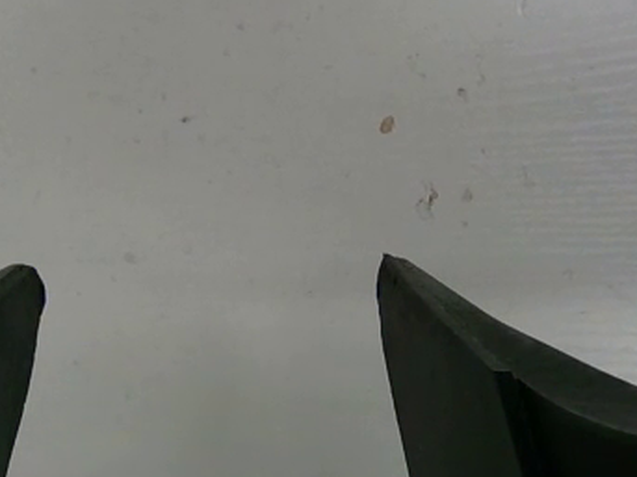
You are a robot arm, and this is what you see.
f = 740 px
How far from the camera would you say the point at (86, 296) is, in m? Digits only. 0.274
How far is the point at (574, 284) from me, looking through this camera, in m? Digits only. 0.224
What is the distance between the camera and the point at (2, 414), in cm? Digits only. 12.2
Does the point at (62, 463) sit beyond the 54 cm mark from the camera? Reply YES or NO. NO
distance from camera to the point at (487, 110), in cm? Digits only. 22.2
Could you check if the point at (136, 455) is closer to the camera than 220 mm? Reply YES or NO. NO
